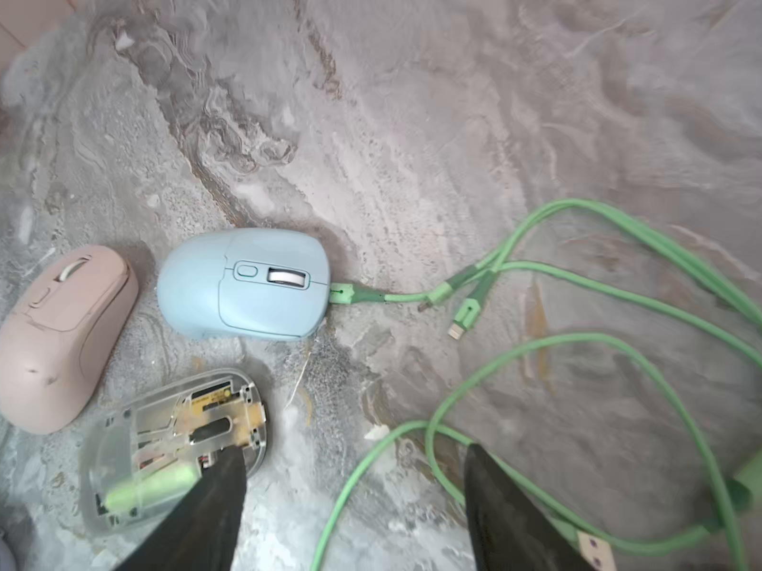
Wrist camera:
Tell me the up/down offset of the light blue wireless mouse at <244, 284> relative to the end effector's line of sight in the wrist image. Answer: up by 1.1 cm
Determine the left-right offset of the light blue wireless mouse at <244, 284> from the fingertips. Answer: left by 6.1 cm
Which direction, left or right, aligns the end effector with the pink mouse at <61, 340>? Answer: left
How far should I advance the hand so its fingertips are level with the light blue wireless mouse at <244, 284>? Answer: 8.7 cm
